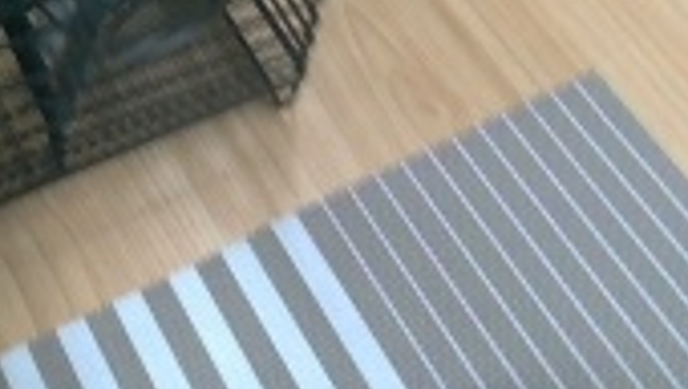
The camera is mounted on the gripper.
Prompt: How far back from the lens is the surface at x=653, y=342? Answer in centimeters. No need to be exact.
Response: 35

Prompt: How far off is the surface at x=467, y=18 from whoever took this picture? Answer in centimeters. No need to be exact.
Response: 40

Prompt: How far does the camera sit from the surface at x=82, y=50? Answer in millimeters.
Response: 295

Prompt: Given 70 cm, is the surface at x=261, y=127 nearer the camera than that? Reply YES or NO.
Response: YES

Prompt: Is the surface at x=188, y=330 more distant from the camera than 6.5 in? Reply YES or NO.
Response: YES

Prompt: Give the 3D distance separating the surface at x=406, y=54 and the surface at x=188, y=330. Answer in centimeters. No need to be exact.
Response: 16

